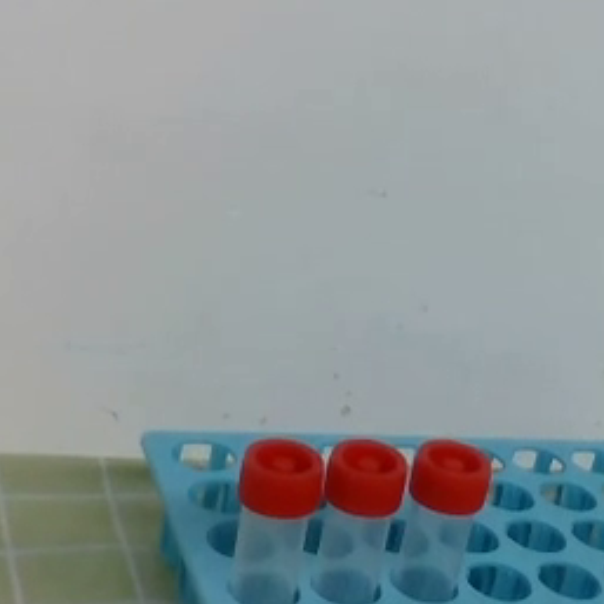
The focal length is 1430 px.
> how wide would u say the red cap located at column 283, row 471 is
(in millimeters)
Just about 30mm.
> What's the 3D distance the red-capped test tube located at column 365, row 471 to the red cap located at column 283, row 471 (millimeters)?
About 33mm.
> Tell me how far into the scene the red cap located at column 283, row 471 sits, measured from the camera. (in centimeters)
Roughly 52.2cm.
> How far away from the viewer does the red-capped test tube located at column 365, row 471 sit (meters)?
Somewhere near 0.536m.
